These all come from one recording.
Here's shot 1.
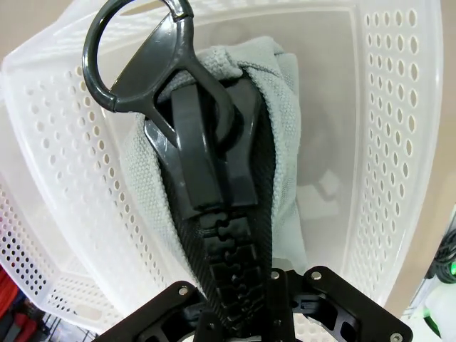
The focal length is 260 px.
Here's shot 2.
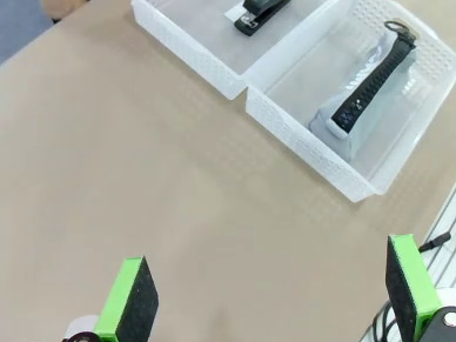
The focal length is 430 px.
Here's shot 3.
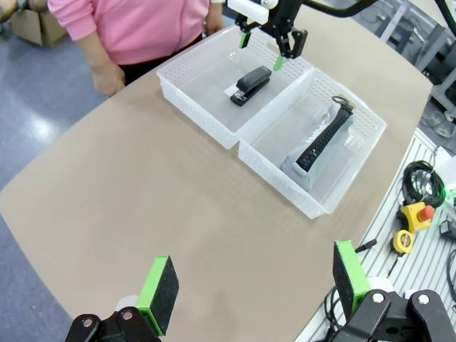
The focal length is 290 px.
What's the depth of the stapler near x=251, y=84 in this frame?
Close to 62cm.
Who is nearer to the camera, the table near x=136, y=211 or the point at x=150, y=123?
The nearer one is the table near x=136, y=211.
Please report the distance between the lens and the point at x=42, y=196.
It's about 48cm away.
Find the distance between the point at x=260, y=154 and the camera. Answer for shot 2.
Estimated at 55cm.
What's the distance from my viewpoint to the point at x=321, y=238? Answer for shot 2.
Maybe 52cm.
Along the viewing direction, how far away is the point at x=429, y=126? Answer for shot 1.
Looks like 8cm.
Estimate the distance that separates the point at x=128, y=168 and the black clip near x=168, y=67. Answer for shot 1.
My estimate is 3cm.
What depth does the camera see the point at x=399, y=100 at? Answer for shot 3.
I'd estimate 75cm.
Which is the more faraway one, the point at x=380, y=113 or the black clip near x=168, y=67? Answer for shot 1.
The point at x=380, y=113 is further.
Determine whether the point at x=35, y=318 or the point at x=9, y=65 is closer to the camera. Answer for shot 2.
The point at x=35, y=318 is nearer.
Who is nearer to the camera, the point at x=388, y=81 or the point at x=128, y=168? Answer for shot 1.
The point at x=128, y=168.
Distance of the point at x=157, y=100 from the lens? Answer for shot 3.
It's roughly 61cm from the lens.
